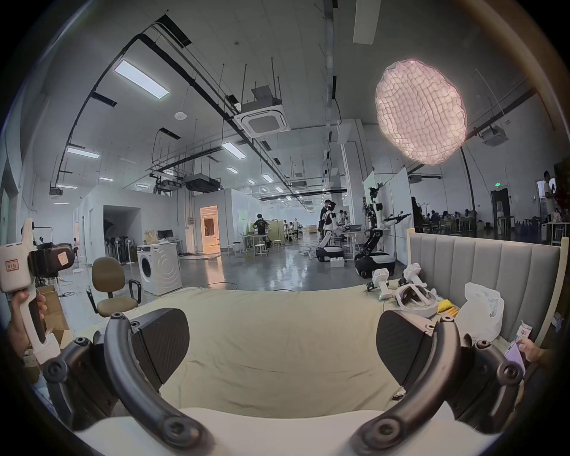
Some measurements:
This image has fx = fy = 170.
- So how far is the spot at (268, 350) from the spot at (303, 206) in feet? Digits only.
= 23.8
- In this image, which is closer: the spot at (346, 275) or the spot at (228, 232)?
= spot at (346, 275)
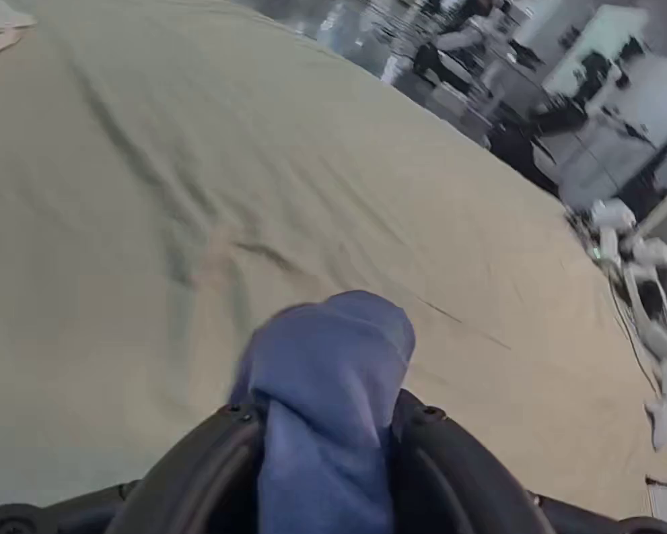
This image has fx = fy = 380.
- So how far is the spot at (176, 411) from the spot at (306, 409) in feet? Digits only.
= 0.6
- In this image, which is closer: the spot at (612, 69) or the spot at (176, 411)?
= spot at (176, 411)
